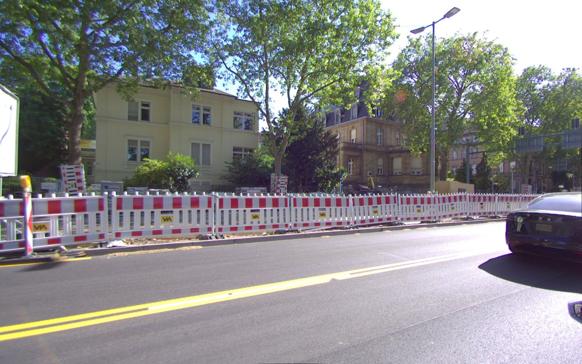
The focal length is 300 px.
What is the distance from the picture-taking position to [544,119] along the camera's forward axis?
37.8m

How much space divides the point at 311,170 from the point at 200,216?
45.5ft

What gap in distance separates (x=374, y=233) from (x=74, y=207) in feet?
24.9

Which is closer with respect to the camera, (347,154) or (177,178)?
(177,178)

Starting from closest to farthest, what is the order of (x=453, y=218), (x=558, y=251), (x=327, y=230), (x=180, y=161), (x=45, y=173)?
1. (x=558, y=251)
2. (x=327, y=230)
3. (x=453, y=218)
4. (x=180, y=161)
5. (x=45, y=173)

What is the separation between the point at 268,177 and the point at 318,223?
18334 mm

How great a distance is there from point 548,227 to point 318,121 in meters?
25.3

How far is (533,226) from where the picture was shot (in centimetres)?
551

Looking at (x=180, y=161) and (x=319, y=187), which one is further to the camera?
(x=319, y=187)

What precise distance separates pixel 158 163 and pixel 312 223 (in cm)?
1874

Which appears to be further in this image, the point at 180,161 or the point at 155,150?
the point at 155,150

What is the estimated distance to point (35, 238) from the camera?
5645 mm

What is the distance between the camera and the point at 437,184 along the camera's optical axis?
28.2 metres

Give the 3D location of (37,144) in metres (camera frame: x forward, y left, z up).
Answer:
(50.54, 43.34, 6.50)

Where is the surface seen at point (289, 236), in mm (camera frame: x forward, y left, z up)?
(8259, 116, -1387)

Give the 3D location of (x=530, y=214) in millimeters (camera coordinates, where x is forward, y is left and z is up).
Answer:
(5634, -4469, -557)

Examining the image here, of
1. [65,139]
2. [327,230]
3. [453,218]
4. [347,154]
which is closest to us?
[327,230]

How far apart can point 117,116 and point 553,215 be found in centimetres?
2926

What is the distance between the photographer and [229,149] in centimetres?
2955

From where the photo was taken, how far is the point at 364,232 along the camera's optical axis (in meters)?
9.36

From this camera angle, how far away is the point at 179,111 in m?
27.2

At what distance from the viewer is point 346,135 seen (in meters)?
44.4

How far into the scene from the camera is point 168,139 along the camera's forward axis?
2813 cm
